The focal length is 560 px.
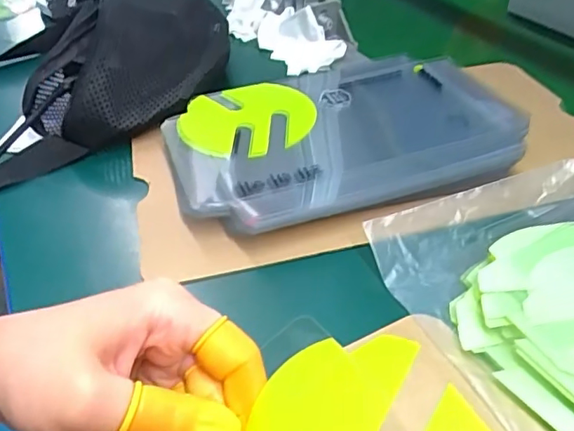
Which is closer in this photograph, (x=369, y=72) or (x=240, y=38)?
(x=369, y=72)

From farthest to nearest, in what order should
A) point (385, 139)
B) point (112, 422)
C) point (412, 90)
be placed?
point (412, 90) → point (385, 139) → point (112, 422)

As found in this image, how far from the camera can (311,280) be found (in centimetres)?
32.8

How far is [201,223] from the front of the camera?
345 millimetres

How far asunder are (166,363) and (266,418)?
0.046 meters

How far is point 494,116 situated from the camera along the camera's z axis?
0.380 meters

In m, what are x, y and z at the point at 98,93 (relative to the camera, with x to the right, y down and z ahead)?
(-0.145, -0.094, 0.429)

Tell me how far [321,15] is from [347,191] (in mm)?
264

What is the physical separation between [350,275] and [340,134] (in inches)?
4.18

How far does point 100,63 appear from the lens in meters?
0.441

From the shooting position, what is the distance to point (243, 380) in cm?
21.5

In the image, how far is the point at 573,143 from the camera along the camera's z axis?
41.3 centimetres

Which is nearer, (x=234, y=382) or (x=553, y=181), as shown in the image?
(x=234, y=382)

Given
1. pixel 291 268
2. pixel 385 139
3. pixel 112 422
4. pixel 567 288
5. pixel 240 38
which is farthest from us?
pixel 240 38

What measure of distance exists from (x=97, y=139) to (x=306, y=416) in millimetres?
294

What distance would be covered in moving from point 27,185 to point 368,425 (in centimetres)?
30.8

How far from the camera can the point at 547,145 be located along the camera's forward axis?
1.324ft

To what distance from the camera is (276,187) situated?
1.127ft

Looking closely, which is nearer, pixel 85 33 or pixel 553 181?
pixel 553 181

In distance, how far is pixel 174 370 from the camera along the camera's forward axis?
22.7cm

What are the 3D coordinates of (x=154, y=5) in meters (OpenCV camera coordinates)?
(-0.127, -0.201, 0.534)

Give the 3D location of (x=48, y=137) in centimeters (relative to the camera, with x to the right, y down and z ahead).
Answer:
(-18.2, -5.9, 42.5)

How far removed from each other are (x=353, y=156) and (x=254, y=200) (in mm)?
73
